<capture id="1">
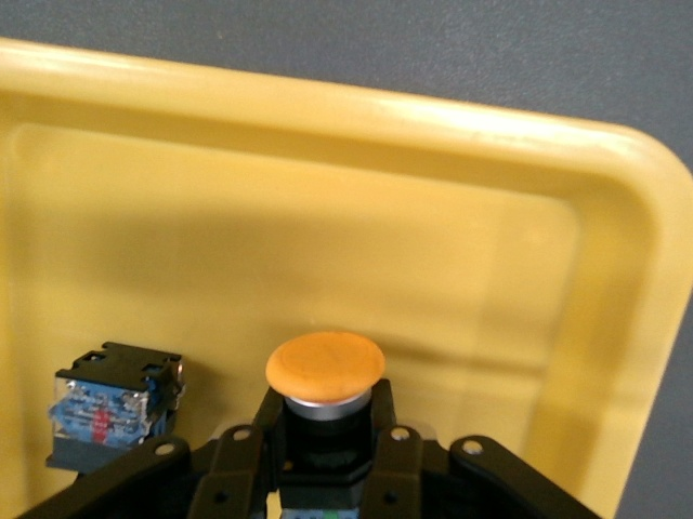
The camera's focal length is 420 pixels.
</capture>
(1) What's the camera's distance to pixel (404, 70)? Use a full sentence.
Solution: The camera sees pixel (404, 70) at a depth of 14.6 cm.
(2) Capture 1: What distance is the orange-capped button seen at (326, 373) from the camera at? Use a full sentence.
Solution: The range from the camera to the orange-capped button seen at (326, 373) is 13.4 cm.
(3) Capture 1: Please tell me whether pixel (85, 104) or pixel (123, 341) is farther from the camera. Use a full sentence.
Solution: In terms of distance to the camera, between pixel (85, 104) and pixel (123, 341) the larger belongs to pixel (123, 341).
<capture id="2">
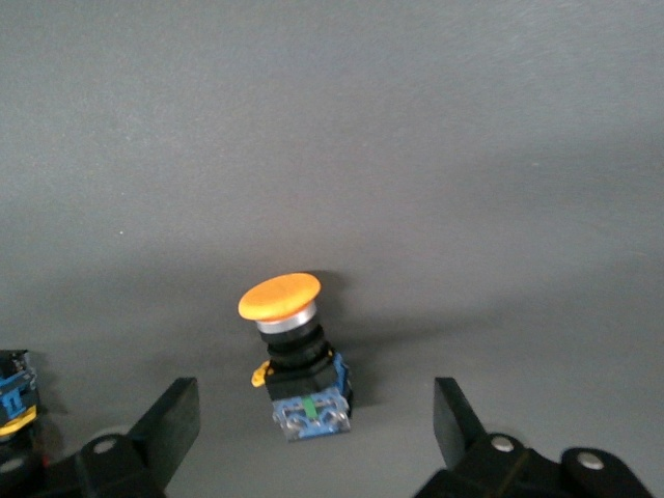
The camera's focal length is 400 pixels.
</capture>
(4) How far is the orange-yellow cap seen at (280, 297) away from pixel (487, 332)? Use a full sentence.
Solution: distance from the orange-yellow cap seen at (280, 297) to pixel (487, 332) is roughly 10.6 cm
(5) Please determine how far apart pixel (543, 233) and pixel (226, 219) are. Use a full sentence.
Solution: The direct distance between pixel (543, 233) and pixel (226, 219) works out to 15.3 cm.
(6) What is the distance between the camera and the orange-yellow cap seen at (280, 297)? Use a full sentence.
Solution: The picture puts the orange-yellow cap seen at (280, 297) at a depth of 18.4 cm.
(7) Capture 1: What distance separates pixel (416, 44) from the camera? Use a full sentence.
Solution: The z-distance from the camera to pixel (416, 44) is 14.4 cm.
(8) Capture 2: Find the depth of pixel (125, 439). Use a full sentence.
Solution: The estimated depth of pixel (125, 439) from the camera is 11.0 cm.
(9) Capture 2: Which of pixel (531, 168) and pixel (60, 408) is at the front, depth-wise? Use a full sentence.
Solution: Measured from the camera, the closer of pixel (531, 168) and pixel (60, 408) is pixel (531, 168).
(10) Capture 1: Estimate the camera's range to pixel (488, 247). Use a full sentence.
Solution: The distance from the camera to pixel (488, 247) comes out to 15.7 cm.
